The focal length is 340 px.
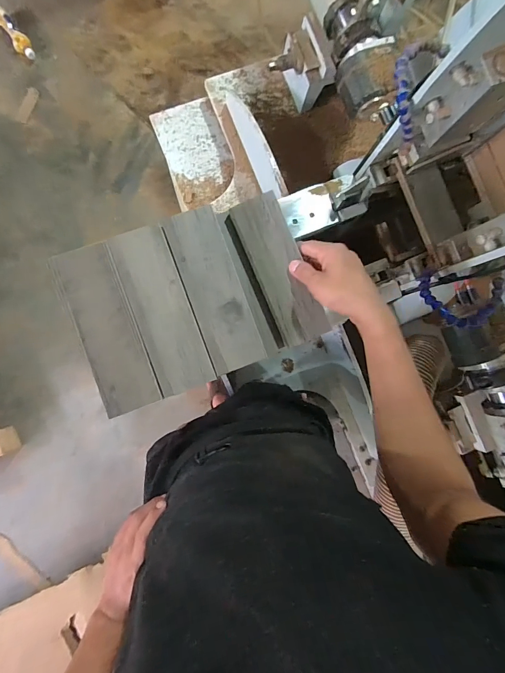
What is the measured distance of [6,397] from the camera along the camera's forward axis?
4.110ft

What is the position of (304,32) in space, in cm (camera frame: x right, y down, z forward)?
(10.7, -63.2, 71.6)

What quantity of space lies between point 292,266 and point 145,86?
1429 millimetres

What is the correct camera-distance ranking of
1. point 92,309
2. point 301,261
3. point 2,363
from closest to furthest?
point 92,309, point 301,261, point 2,363

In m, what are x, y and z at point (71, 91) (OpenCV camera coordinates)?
(-0.678, -0.917, 1.289)

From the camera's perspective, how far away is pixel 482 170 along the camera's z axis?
57.5 centimetres

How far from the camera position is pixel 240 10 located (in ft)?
4.651

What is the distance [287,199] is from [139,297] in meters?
0.361

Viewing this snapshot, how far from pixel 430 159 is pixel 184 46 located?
1.315 meters

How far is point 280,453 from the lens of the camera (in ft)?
1.307

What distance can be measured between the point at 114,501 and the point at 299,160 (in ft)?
4.207

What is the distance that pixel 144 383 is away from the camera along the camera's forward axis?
40.2 cm

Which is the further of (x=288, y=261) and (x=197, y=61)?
(x=197, y=61)

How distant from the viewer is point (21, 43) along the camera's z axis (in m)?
1.252

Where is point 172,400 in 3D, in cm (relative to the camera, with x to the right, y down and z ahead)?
(-31.4, 25.3, 135.2)

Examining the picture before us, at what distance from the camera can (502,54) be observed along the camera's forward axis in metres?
0.403

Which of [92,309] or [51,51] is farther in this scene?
[51,51]

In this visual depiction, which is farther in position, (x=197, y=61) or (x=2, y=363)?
(x=197, y=61)

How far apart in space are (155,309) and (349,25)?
0.581 m

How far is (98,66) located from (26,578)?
1952 mm

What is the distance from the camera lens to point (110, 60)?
1314 millimetres

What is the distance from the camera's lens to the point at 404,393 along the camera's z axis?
1.247 ft

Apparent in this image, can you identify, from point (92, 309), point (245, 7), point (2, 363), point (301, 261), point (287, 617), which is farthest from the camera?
point (245, 7)
